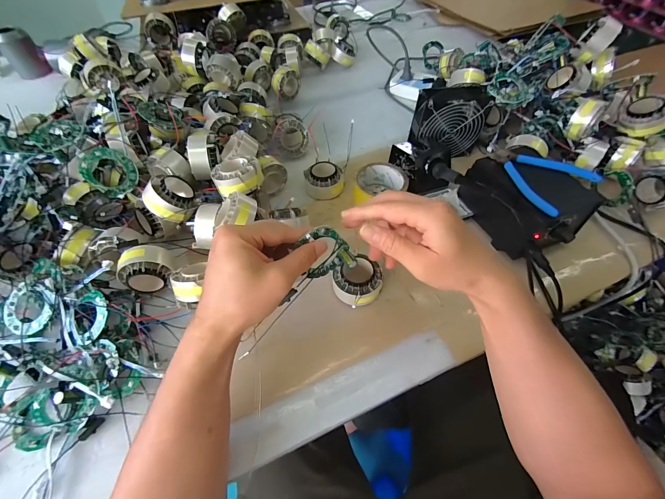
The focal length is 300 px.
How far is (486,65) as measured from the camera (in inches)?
25.56

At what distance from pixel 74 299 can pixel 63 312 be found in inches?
0.70

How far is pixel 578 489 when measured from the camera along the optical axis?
258mm

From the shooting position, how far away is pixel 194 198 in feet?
1.429

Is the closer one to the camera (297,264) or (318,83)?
(297,264)

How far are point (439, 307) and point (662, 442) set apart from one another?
0.705m

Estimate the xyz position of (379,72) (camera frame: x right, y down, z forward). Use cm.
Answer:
(12.6, -48.1, 82.7)

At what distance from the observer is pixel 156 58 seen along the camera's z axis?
68.0cm

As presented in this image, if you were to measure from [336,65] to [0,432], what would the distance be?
36.64 inches

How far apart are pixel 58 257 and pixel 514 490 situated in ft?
2.201

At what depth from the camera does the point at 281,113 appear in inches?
24.24

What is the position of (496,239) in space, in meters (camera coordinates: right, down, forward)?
(0.249, -0.014, 0.462)

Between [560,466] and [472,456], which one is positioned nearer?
[560,466]

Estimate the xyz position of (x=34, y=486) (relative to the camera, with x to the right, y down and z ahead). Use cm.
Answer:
(-28.5, 22.6, 29.1)

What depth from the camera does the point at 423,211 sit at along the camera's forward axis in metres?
0.275

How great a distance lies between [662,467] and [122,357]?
3.055 ft

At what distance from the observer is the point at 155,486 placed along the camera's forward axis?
8.89 inches

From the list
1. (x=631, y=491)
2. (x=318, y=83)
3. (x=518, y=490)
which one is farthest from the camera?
(x=318, y=83)

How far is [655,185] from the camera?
496mm

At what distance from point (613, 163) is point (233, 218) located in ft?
2.042

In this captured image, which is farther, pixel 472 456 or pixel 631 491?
pixel 472 456

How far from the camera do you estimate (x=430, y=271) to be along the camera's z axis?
0.272m

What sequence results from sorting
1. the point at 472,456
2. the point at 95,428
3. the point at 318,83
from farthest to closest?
the point at 318,83
the point at 472,456
the point at 95,428
